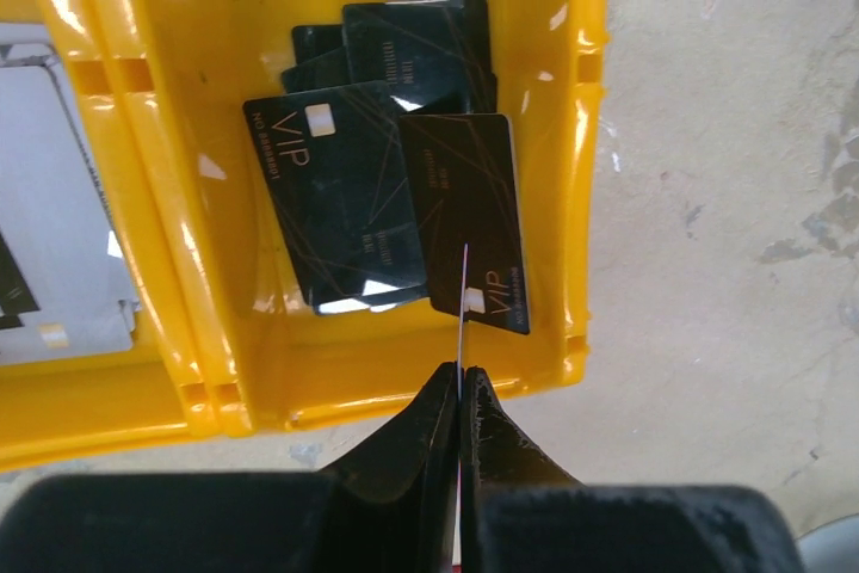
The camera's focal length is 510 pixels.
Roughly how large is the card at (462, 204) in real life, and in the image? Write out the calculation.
Physical size ≈ 8.3 cm
Opposite edges: (454, 116), (474, 320)
Apparent size = √((474 - 454)² + (320 - 116)²) = 205 px
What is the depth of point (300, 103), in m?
0.187
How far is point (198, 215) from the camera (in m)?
0.133
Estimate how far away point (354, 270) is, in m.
0.219
